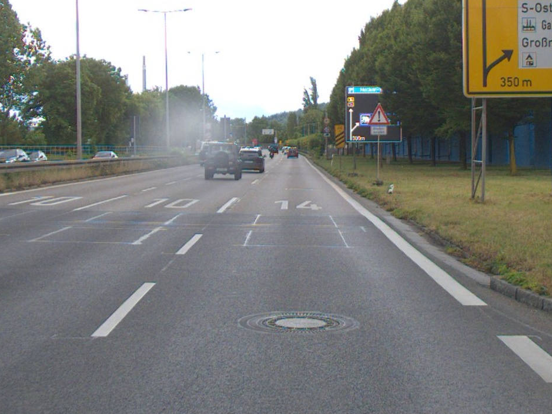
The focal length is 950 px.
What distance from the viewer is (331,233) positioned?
16.9m

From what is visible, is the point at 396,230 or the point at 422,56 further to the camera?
the point at 422,56

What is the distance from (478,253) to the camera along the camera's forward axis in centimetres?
1351

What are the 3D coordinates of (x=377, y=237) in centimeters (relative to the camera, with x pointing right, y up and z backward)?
(176, -50, -1641)

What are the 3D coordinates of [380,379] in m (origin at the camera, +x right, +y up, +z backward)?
(0.71, -1.11, -6.47)

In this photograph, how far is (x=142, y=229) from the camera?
1757 centimetres

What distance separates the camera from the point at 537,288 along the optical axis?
31.2 feet

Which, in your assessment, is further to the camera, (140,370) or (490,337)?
(490,337)

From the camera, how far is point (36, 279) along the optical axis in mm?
10997

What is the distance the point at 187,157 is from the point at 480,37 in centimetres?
5859

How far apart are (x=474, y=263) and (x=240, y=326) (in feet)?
18.6

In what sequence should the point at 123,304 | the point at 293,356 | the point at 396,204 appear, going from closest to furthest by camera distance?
the point at 293,356 → the point at 123,304 → the point at 396,204

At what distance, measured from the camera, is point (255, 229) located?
59.1 ft

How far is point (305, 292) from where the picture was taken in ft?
32.7

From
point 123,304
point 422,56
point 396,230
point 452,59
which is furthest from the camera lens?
point 422,56

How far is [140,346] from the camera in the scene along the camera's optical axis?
742cm

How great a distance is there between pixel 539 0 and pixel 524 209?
542cm

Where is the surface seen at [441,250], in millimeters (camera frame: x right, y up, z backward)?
(2550, -635, -14563)

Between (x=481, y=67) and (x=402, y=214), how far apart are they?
394 cm

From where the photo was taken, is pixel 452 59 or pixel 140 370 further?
pixel 452 59

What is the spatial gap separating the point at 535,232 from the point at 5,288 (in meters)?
8.56

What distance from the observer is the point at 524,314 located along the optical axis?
28.8 ft

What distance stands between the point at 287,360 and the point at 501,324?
2280 mm
